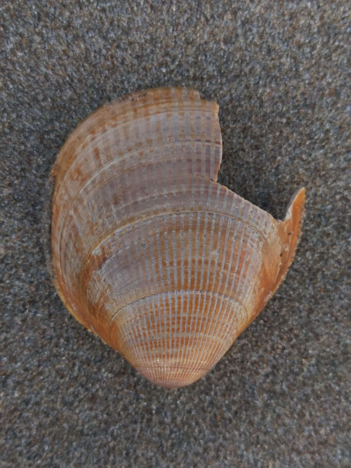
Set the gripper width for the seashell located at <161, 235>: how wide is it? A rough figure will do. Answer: Around 4 cm across.
